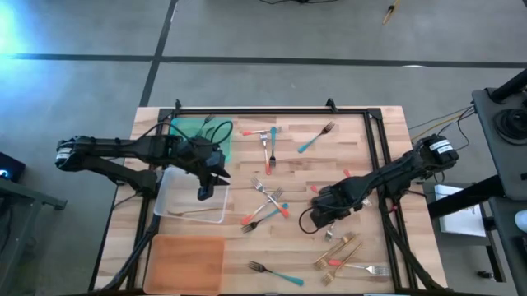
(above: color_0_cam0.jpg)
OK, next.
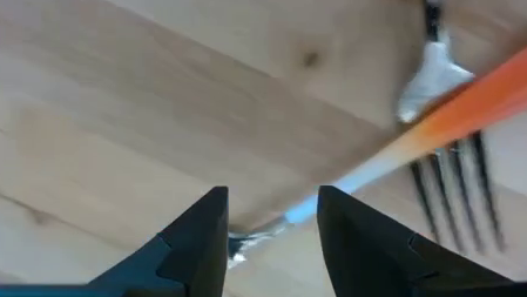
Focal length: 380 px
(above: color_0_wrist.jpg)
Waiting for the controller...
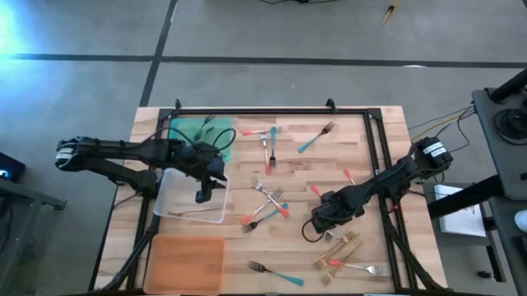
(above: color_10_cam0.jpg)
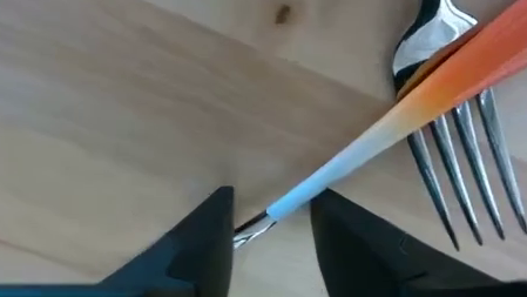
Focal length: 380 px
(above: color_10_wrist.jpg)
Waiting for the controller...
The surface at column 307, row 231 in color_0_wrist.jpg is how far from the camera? ~143mm
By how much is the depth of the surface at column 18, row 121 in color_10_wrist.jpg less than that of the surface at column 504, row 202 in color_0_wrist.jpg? 38mm
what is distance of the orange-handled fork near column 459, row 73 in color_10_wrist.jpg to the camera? ~83mm
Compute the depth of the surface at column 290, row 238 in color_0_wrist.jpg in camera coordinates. ~146mm
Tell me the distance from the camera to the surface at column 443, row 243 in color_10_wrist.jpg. ~111mm
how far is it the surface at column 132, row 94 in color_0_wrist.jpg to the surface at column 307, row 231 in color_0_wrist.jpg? ~79mm
